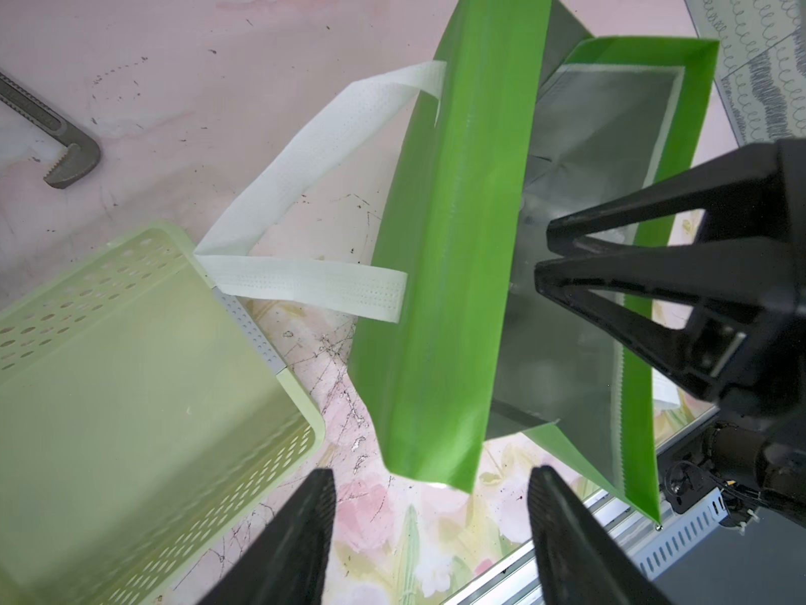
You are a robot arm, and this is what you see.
end-effector offset to the white strap handle (centimeters; use signs: + is right and up and forward): -3.2, 1.9, 7.9
remaining gripper advance to the pale green basket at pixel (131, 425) (centimeters): 16.8
fingertip-to-pale green basket lateral offset (centimeters; use signs: + is right): -28.0
